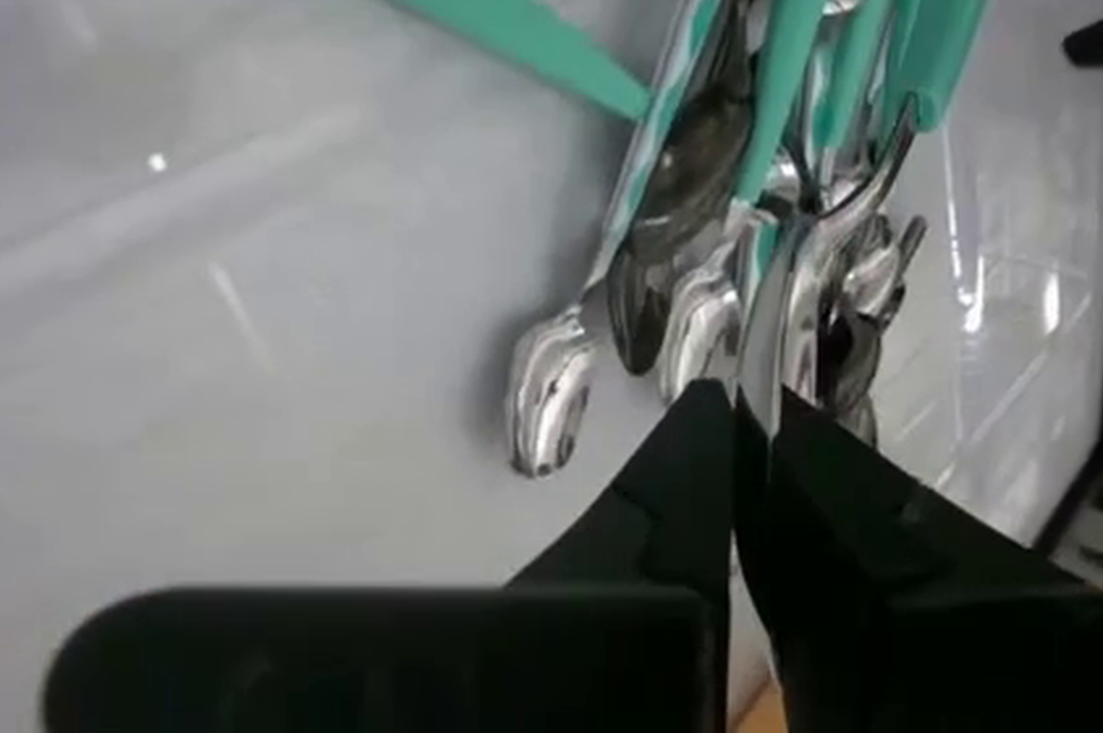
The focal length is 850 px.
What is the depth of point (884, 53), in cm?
35.1
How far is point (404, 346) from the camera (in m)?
0.230
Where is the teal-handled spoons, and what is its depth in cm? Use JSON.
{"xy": [708, 339], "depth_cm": 30.5}
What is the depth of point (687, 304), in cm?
29.7
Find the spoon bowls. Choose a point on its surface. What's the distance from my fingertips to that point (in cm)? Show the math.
Where the fingertips would meet: pixel (732, 409), depth: about 10.9 cm
Spoon bowls: pixel (554, 393), depth: about 25.1 cm
Forward = object depth - fingertip depth = 25.1 - 10.9 = 14.2 cm
Right of the fingertips: about -3.9 cm
Down from the fingertips: about 2.0 cm
Total distance = sqrt(forward^2 + right^2 + down^2) = sqrt(14.2^2 + (-3.9)^2 + 2.0^2) = 14.9 cm
